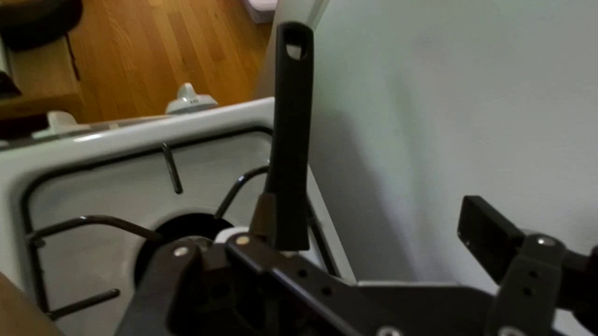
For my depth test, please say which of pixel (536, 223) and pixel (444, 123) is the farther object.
pixel (444, 123)
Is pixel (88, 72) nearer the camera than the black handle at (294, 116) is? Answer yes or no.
no
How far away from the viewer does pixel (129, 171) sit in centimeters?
31.2
